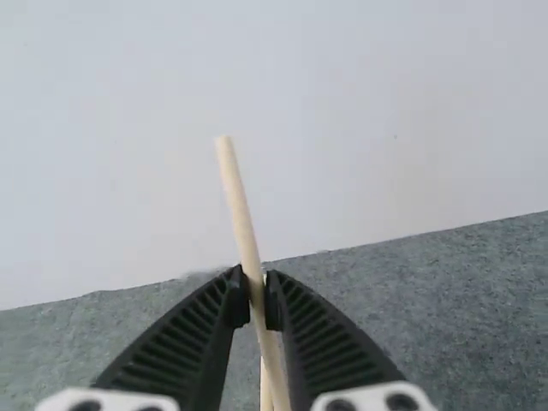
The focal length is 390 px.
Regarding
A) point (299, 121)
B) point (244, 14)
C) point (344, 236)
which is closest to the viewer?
point (244, 14)

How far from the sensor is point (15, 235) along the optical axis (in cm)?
43.2

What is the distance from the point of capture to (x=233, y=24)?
0.30 metres

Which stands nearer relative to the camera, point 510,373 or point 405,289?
point 510,373

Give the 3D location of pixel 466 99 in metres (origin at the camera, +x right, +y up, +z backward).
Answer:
(0.166, 0.096, -0.351)

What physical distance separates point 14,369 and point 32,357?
0.02 metres

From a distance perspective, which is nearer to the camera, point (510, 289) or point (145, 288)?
point (510, 289)

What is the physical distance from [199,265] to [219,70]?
24.7cm

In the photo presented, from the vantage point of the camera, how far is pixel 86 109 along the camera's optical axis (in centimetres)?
34.0

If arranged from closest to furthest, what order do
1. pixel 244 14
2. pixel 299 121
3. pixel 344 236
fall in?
pixel 244 14
pixel 299 121
pixel 344 236

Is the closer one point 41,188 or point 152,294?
point 41,188

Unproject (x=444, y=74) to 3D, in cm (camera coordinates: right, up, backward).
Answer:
(14.0, 11.3, -33.3)

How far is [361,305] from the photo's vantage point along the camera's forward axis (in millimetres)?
406

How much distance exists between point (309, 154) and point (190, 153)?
11.6 centimetres

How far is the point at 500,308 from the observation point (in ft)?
1.20

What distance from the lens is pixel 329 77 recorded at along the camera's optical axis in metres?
0.33

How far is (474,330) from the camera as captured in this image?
14.08 inches

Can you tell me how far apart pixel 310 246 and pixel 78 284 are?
297mm

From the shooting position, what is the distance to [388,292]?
41.0cm

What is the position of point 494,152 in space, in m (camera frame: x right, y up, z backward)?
(0.213, 0.054, -0.390)

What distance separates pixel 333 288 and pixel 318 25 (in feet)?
0.88

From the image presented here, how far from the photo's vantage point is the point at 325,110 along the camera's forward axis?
349 mm

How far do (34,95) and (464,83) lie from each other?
0.37m
